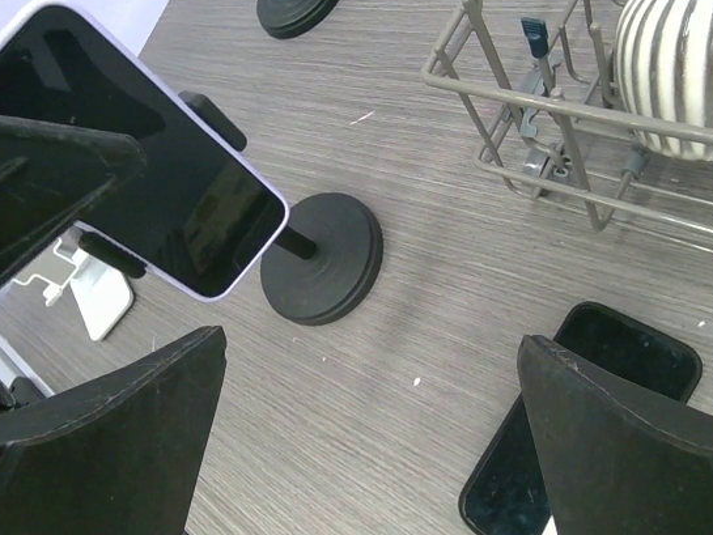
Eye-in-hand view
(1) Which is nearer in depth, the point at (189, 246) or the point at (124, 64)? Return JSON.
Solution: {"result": "point at (124, 64)"}
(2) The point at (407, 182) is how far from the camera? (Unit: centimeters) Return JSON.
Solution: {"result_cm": 40.6}
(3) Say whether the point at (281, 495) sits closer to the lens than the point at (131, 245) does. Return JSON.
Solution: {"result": false}
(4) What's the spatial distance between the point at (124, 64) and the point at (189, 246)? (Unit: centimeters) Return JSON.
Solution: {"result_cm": 9.0}
